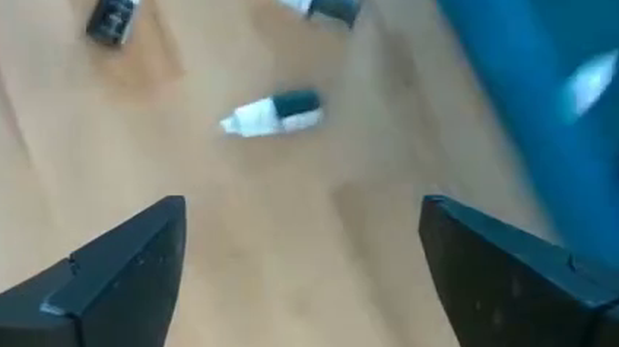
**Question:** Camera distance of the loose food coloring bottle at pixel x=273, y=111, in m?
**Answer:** 0.229

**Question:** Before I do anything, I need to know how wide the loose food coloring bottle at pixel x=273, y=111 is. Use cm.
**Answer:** 1.8

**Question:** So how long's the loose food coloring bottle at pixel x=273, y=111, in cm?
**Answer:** 5.0

